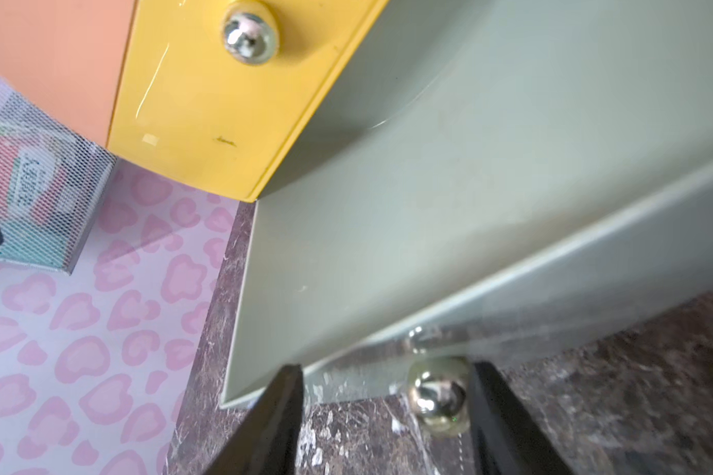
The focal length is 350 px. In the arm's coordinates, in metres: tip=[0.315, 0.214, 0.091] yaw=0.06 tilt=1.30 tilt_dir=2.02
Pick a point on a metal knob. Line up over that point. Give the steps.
Metal knob: at (439, 394)
Spot straight below the gripper: (430, 391)
Error right in the picture ≈ 0.001 m
Error up in the picture ≈ -0.001 m
Picture right, in the arm's axes = (cos(yaw), sin(yaw)) = (cos(0.06), sin(0.06)) = (0.998, 0.060)
Picture up, in the arm's axes = (-sin(yaw), cos(yaw)) = (-0.060, 0.998)
Move = error right × picture right + error up × picture up = 0.001 × (0.998, 0.060) + (-0.001) × (-0.060, 0.998) = (0.001, -0.001) m
New position = tip + move = (0.315, 0.214) + (0.001, -0.001) = (0.316, 0.213) m
Distance to move = √(0.001² + (-0.001)²) = 0.001 m
Lined up already (within 0.02 m)? 0.001 < 0.02, so yes
